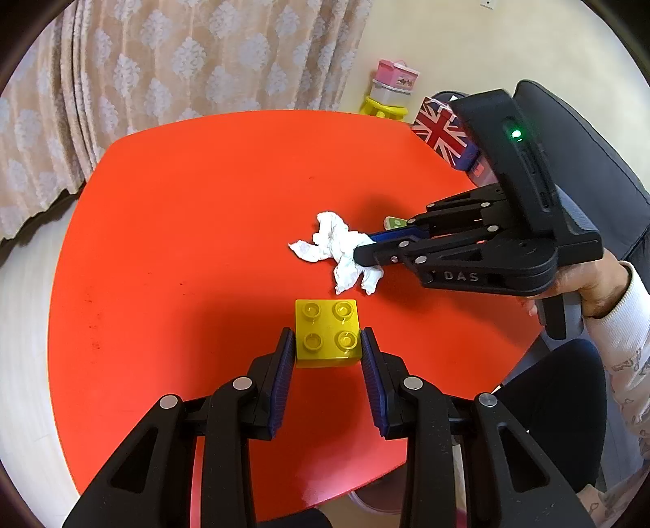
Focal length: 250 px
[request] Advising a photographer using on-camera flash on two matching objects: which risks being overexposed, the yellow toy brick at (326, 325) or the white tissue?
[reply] the yellow toy brick
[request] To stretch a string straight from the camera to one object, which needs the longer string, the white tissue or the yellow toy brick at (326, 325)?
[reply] the white tissue
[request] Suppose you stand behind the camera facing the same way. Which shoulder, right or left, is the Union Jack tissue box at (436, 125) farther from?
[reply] left
